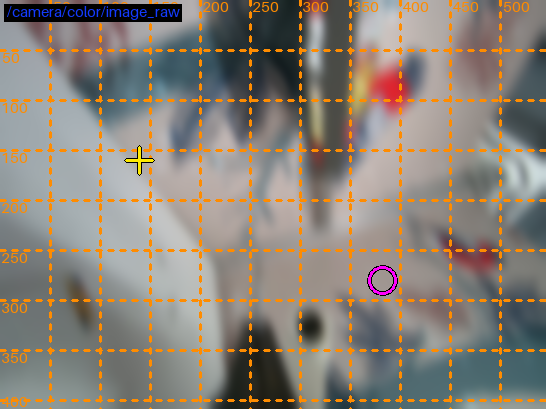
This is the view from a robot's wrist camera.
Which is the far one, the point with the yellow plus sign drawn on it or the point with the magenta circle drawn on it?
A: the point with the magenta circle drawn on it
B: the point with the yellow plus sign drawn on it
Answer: A: the point with the magenta circle drawn on it
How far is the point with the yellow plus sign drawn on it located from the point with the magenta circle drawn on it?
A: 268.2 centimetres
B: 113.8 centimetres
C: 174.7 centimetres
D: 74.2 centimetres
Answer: D: 74.2 centimetres
